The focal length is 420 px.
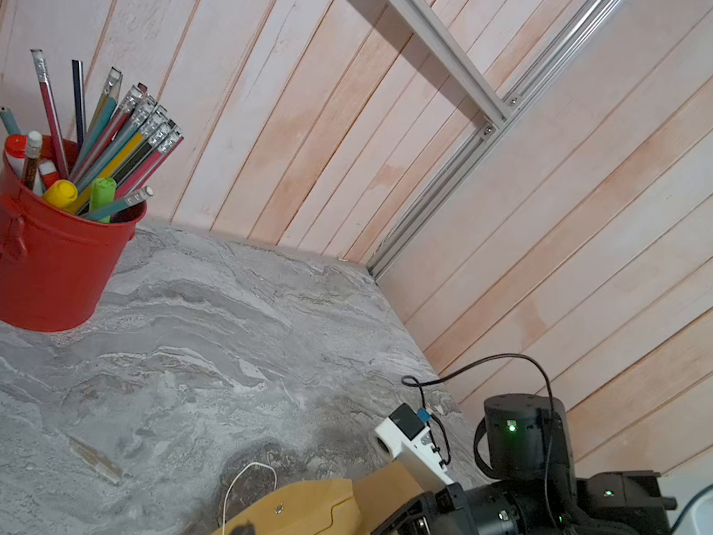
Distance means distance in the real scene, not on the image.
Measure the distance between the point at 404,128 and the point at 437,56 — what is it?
14.1 cm

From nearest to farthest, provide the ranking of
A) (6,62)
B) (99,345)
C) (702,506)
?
1. (702,506)
2. (99,345)
3. (6,62)

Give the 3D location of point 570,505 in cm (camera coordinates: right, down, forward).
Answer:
(17.2, 18.0, 33.2)

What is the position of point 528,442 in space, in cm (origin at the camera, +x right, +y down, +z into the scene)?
(14.3, 13.8, 34.8)

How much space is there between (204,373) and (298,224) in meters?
0.376

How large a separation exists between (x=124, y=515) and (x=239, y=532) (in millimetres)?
262

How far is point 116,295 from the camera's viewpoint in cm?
40.9

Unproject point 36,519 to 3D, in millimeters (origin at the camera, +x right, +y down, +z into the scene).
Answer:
(-200, 148, 246)

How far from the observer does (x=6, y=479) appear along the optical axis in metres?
0.250

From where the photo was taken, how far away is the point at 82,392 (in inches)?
12.62

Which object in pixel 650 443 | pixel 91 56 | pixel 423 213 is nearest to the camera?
pixel 91 56

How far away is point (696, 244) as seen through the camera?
65.4cm

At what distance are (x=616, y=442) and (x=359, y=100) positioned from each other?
65.3 centimetres

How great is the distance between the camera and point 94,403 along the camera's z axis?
0.321m

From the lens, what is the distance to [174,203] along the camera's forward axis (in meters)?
0.577

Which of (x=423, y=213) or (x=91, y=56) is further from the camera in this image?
(x=423, y=213)

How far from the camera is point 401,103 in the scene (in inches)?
27.46

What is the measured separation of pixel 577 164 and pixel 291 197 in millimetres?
498

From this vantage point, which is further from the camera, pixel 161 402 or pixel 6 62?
pixel 6 62

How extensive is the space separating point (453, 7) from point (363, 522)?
2.072ft

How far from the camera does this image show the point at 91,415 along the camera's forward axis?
0.312m

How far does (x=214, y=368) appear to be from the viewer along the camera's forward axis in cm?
42.7

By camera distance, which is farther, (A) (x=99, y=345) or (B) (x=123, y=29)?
(B) (x=123, y=29)
